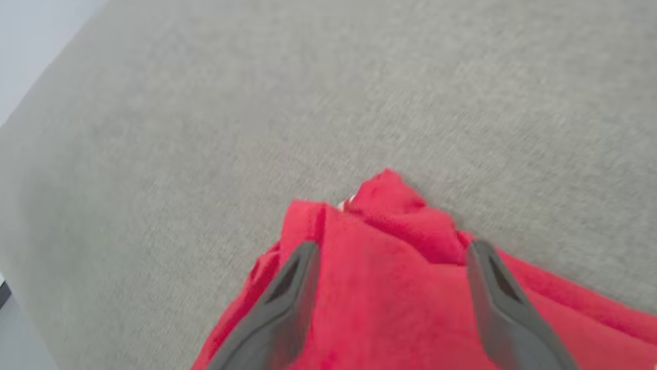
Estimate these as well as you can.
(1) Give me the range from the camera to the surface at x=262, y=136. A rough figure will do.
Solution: 26 cm
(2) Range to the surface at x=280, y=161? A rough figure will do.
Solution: 24 cm
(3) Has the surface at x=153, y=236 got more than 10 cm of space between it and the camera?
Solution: yes
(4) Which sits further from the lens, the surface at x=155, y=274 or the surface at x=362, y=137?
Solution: the surface at x=155, y=274
